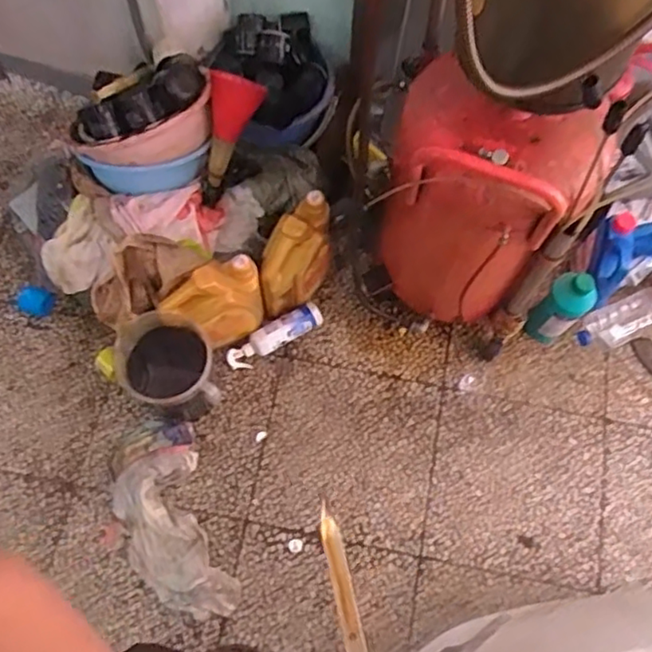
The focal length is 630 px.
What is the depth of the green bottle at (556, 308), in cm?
148.2
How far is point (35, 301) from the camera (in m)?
1.516
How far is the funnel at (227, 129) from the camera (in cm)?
136.0
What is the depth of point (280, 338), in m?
1.496
